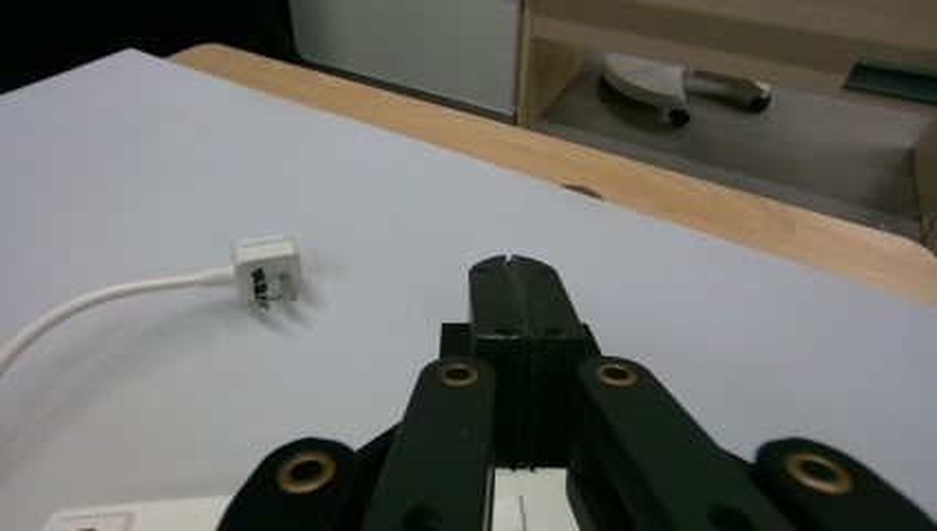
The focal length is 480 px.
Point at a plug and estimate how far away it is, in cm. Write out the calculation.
Location: (268, 266)
Edge pixels: (263, 239), (271, 299)
Span in the image = √((271 − 263)² + (299 − 239)²) = 61 px
True span ≈ 3.5 cm
Depth = focal length × true span / span in the image = 480 × 3.5 / 61 = 27.5 cm
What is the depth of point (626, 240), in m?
0.321
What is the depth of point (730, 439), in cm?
22.4
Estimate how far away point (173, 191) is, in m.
0.360
